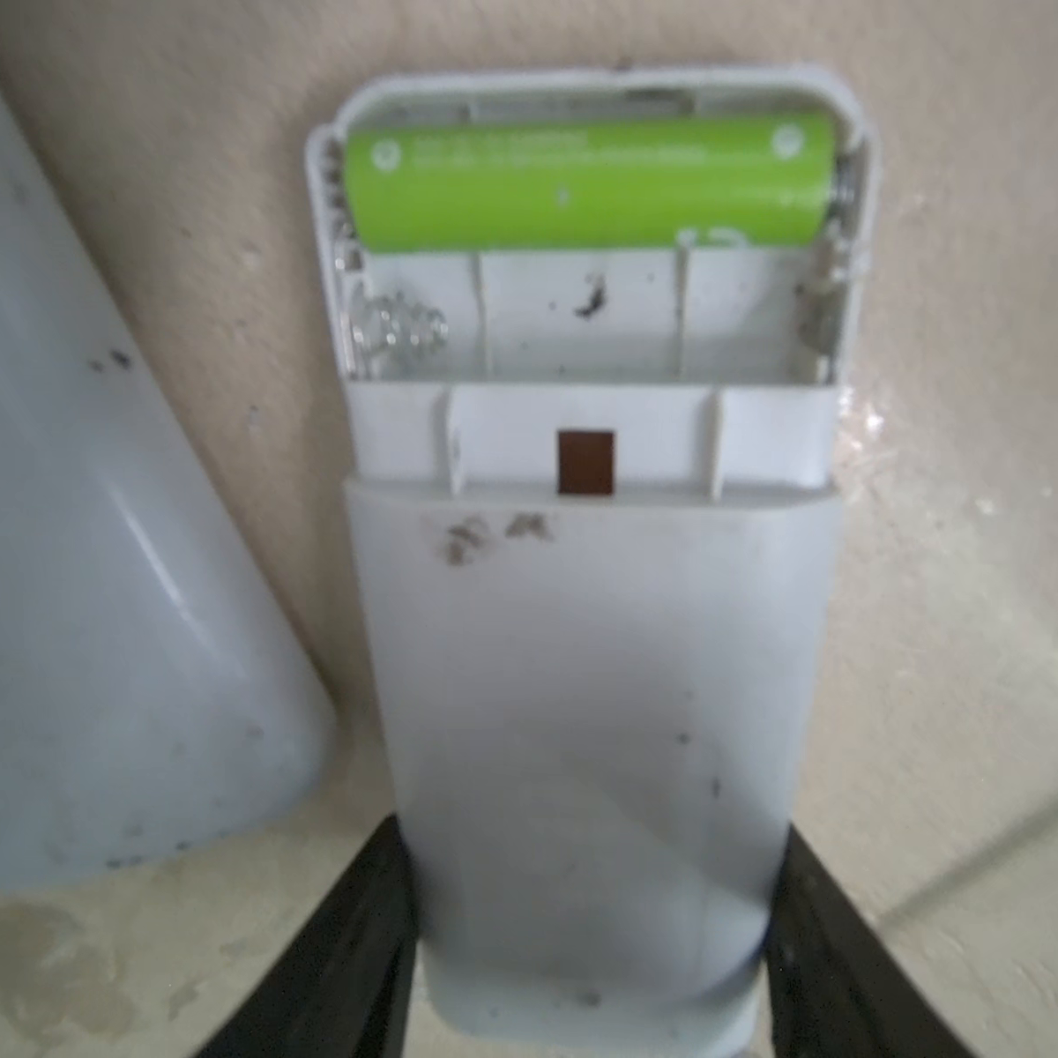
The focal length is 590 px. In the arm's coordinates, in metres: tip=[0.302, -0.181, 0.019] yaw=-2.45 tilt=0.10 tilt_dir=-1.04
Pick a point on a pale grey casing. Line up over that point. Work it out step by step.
Pale grey casing: pixel (0, 549)
Spot straight below the gripper: (578, 853)
Error right in the image ≈ -0.060 m
Error up in the image ≈ 0.056 m
Image right, in the arm's axes = (cos(yaw), sin(yaw)) = (cos(-2.45), sin(-2.45)) = (-0.770, -0.638)
Image up, in the arm's axes = (-sin(yaw), cos(yaw)) = (0.638, -0.770)
Move = error right × image right + error up × image up = -0.060 × (-0.770, -0.638) + 0.056 × (0.638, -0.770) = (0.082, -0.005) m
Goal = tip + move = (0.302, -0.181) + (0.082, -0.005) = (0.384, -0.186) m
Distance to move = √(0.082² + (-0.005)²) = 0.082 m
Lined up before the move (within 0.02 m)? 0.082 ≥ 0.02, so no
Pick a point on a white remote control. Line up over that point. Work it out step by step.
White remote control: pixel (595, 686)
Spot straight below the gripper: (578, 853)
Error right in the image ≈ 0.001 m
Error up in the image ≈ 0.041 m
Image right, in the arm's axes = (cos(yaw), sin(yaw)) = (cos(-2.45), sin(-2.45)) = (-0.770, -0.638)
Image up, in the arm's axes = (-sin(yaw), cos(yaw)) = (0.638, -0.770)
Move = error right × image right + error up × image up = 0.001 × (-0.770, -0.638) + 0.041 × (0.638, -0.770) = (0.025, -0.032) m
Goal = tip + move = (0.302, -0.181) + (0.025, -0.032) = (0.327, -0.213) m
Distance to move = √(0.025² + (-0.032)²) = 0.041 m
Lined up before the move (within 0.02 m)? 0.041 ≥ 0.02, so no
